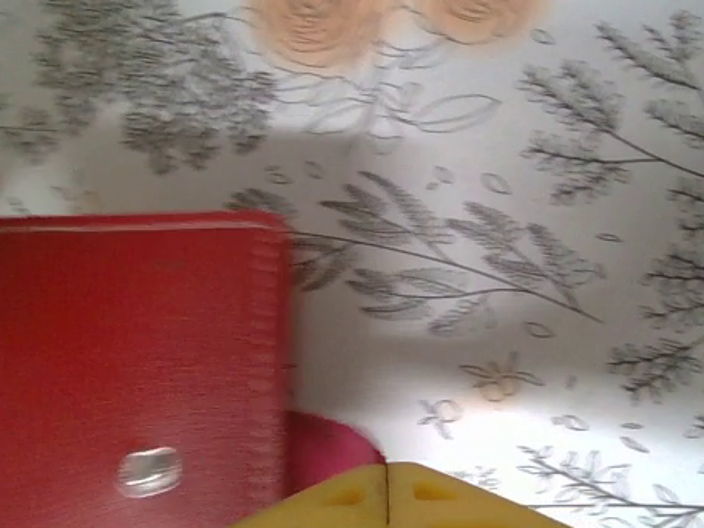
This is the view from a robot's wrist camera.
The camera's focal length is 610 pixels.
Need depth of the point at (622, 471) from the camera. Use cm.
14 cm

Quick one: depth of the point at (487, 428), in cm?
15 cm

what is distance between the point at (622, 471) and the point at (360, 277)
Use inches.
3 in

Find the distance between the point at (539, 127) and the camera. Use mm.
144 mm

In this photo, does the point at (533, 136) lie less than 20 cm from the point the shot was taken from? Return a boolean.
true

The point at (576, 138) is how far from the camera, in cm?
14 cm

